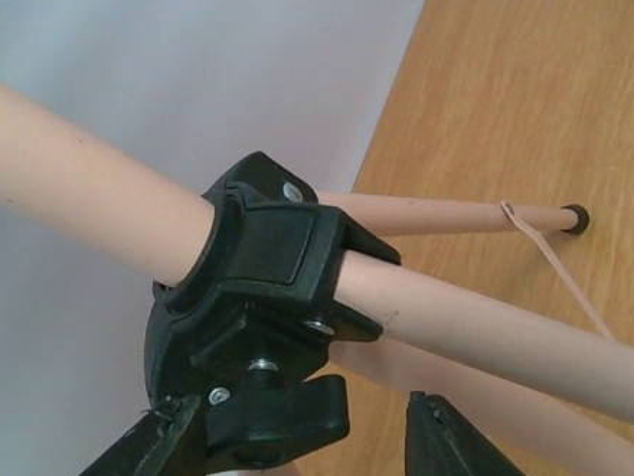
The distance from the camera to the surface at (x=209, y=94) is 540 millimetres.
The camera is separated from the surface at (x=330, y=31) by 622 millimetres.
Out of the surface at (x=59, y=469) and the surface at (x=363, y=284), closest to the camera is the surface at (x=363, y=284).
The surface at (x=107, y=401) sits 483 millimetres from the camera.
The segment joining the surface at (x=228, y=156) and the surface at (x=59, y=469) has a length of 312 millimetres.
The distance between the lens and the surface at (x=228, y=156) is 551 millimetres.
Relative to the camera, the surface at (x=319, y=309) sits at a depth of 95 millimetres.
